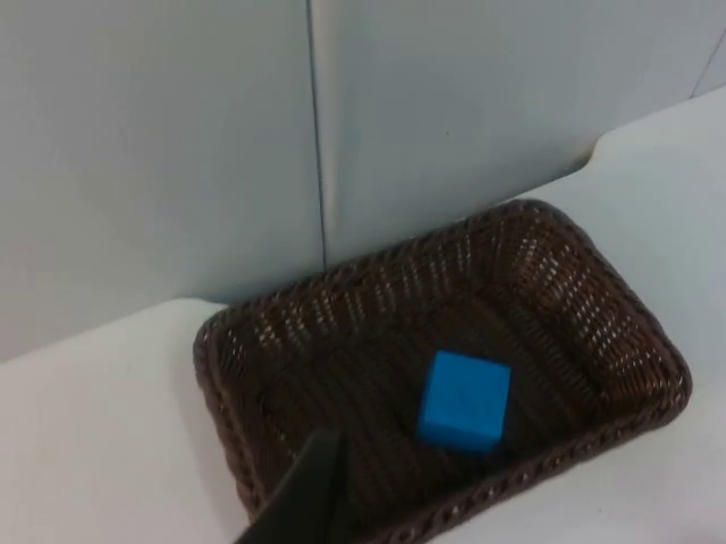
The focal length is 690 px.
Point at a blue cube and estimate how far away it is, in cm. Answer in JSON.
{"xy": [467, 388], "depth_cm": 44.4}
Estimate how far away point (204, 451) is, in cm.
48.9
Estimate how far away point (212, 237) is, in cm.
51.9
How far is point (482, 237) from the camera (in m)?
0.52
